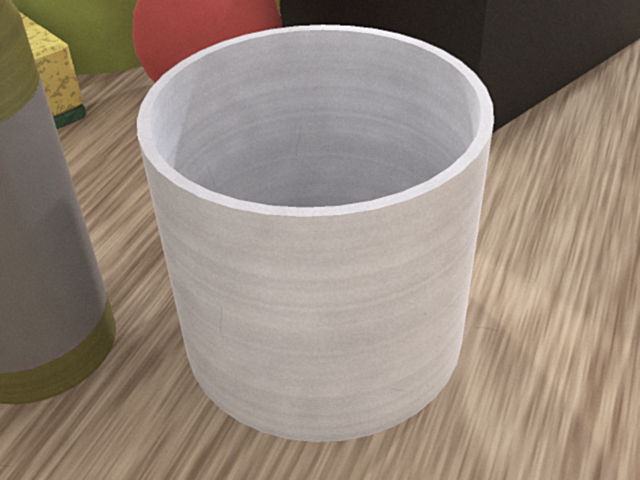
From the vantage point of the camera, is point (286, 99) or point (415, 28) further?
point (415, 28)

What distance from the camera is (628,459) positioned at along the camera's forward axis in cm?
20.8

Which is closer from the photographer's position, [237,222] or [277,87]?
[237,222]

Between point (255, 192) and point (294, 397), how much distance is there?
3.22 inches

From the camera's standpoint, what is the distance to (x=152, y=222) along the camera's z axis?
29.1 cm

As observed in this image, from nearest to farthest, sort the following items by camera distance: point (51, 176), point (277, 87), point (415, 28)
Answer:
point (51, 176) < point (277, 87) < point (415, 28)

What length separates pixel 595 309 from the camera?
25.0 cm

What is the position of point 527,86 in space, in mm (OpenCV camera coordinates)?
(91, -67, 329)

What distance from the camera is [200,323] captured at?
7.94 inches

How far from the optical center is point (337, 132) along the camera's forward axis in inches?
9.77

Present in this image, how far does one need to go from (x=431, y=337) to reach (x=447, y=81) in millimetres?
71

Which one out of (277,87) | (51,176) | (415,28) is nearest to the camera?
(51,176)

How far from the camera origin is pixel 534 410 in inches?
8.68

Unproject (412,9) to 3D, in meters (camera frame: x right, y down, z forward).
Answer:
(0.038, -0.094, 0.306)

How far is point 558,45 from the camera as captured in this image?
331mm

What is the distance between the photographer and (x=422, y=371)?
0.686ft

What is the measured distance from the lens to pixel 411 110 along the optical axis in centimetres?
23.0

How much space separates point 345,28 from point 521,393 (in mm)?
121

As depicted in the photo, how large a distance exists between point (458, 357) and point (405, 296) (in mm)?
61

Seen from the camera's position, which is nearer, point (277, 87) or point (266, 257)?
point (266, 257)

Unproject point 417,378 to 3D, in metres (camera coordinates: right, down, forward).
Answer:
(0.027, 0.038, 0.209)

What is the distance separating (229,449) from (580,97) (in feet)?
0.772

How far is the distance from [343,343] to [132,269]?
112 mm
